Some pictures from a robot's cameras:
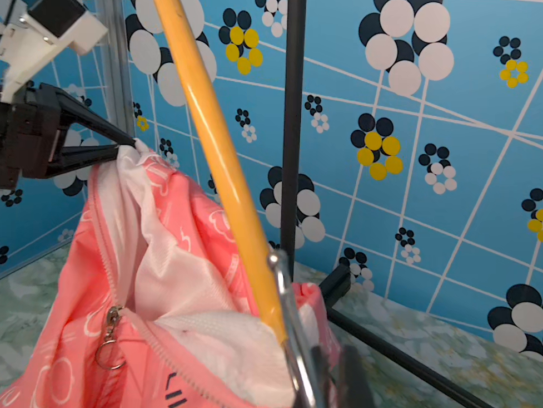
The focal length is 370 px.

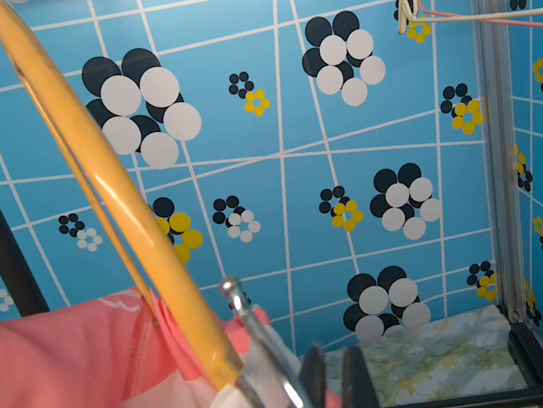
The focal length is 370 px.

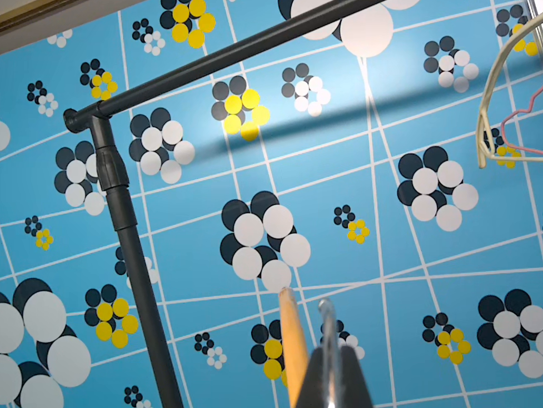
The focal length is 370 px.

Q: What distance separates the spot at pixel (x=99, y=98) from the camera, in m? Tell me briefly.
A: Estimated at 0.748 m.
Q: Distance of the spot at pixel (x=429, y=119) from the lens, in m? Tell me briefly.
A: Roughly 0.588 m.
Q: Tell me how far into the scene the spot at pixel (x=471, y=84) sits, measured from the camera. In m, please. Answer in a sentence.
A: The depth is 0.564 m.
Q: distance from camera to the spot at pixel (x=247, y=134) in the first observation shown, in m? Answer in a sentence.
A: The spot at pixel (x=247, y=134) in the first observation shown sits about 0.792 m away.
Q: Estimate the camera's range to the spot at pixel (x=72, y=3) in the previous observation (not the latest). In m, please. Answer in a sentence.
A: Its depth is about 0.530 m.
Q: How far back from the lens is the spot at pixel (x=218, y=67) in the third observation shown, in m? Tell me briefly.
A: 0.405 m, roughly.
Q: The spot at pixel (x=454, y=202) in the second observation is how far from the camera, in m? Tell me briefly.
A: Around 0.634 m.
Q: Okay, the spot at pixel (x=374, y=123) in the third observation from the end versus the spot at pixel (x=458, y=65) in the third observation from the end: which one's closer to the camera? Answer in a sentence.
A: The spot at pixel (x=458, y=65) in the third observation from the end sits closer.
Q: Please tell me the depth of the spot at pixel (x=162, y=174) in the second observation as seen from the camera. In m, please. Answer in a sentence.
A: The depth is 0.617 m.
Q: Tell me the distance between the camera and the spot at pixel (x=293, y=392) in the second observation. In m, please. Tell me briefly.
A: About 0.078 m.
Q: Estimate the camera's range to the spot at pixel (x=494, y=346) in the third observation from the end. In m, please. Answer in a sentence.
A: Its depth is about 0.653 m.
